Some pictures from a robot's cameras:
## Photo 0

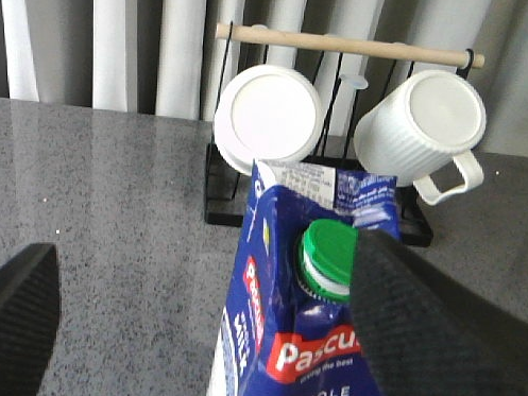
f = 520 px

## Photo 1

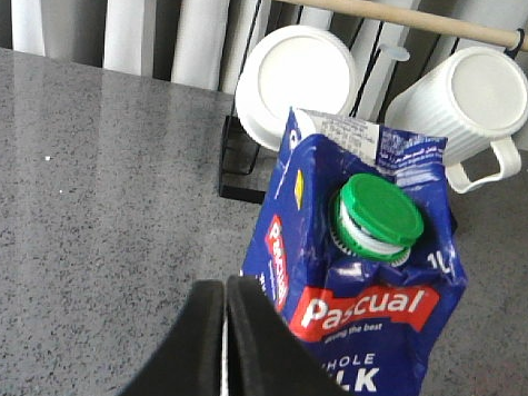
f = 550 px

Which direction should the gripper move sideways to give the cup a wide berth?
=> left
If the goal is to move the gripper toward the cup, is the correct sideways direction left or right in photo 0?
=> right
